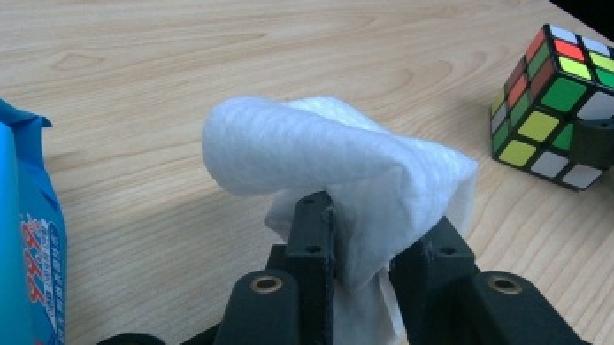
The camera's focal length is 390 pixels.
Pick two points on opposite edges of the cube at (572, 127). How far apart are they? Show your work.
Real span ≈ 7.3 cm
Endpoints: (552, 182), (604, 47)
Apparent span = √((604 − 552)² + (182 − 47)²) = 145 px
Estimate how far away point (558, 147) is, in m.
0.198
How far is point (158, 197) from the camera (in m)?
0.141
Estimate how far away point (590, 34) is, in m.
0.404
